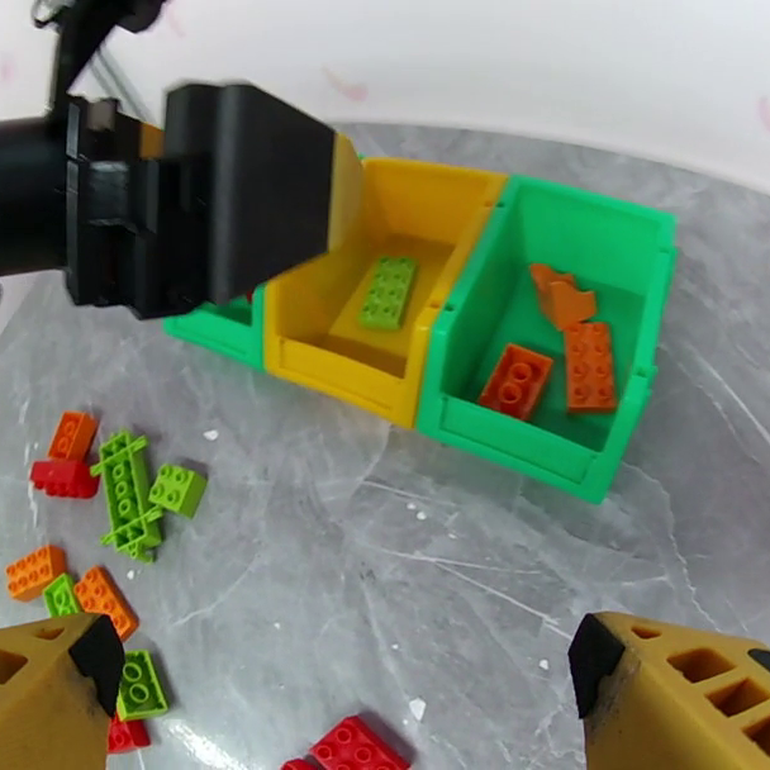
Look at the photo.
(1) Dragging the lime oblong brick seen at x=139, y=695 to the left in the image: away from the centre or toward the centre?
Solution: Away from the centre
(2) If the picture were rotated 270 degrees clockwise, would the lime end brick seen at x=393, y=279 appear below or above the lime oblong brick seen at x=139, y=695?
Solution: Above
